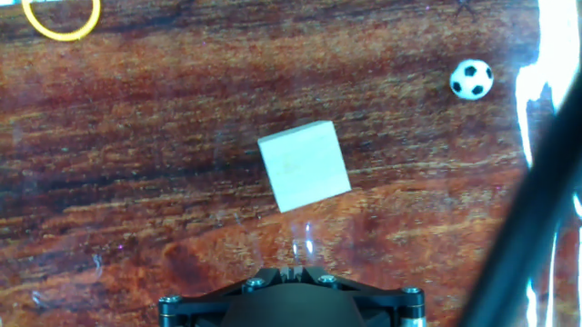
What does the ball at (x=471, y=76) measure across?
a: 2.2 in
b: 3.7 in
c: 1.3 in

c: 1.3 in

